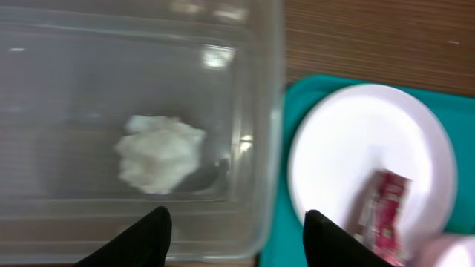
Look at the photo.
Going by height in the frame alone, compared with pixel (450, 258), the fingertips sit higher.
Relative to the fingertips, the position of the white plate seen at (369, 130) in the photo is higher.
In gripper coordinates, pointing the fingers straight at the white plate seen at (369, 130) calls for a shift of 15.0 cm right and 4.3 cm down.
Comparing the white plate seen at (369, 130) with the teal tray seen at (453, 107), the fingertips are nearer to the white plate.
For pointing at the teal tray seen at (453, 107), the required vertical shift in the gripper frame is down.
